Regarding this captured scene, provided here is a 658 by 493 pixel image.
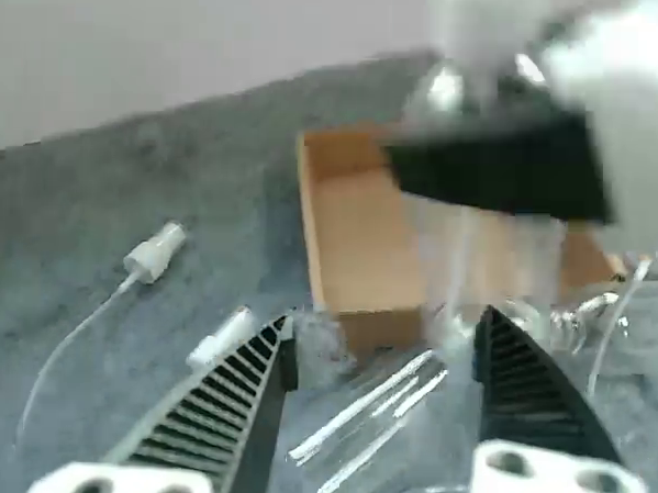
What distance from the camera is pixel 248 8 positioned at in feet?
1.338

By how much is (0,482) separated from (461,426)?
23.0 cm

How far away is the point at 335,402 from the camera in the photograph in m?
0.257

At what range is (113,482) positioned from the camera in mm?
73

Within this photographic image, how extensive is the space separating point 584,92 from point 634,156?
0.038 ft

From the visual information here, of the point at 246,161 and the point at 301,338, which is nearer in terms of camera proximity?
the point at 301,338

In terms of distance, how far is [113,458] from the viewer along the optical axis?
0.265 ft

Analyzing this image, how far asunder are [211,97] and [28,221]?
0.187 metres

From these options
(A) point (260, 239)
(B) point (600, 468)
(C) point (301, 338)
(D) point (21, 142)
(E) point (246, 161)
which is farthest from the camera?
(D) point (21, 142)

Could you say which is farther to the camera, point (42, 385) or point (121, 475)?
point (42, 385)

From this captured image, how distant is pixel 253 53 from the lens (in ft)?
1.431

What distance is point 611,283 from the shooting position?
0.813 ft

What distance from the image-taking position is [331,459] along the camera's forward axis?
0.238m

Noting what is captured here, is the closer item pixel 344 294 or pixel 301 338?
pixel 301 338

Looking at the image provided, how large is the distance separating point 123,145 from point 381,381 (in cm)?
29.9

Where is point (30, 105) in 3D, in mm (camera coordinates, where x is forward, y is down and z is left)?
(413, -117, 249)

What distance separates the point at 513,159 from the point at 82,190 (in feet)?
1.222

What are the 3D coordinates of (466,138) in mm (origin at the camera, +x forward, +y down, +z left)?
(94, -20, -26)

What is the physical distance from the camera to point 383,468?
23.4cm

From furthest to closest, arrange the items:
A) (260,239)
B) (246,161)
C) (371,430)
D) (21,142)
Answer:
(21,142) > (246,161) > (260,239) > (371,430)

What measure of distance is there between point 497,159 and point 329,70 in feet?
1.334

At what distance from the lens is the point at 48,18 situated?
37.1 cm

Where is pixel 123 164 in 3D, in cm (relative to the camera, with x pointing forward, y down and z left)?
(40.1, -6.7, 16.6)
